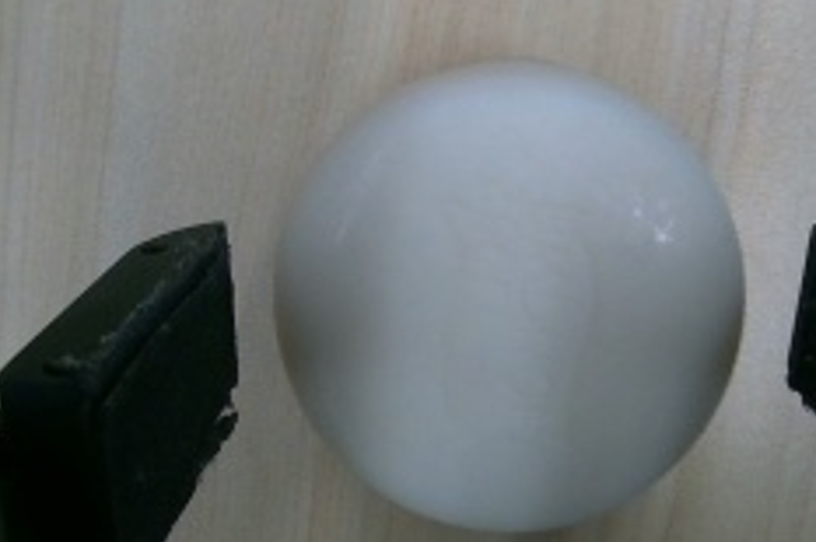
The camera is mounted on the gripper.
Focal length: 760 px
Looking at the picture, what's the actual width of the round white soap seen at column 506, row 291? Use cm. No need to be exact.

6 centimetres

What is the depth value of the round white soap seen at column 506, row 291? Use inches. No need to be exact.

4 inches

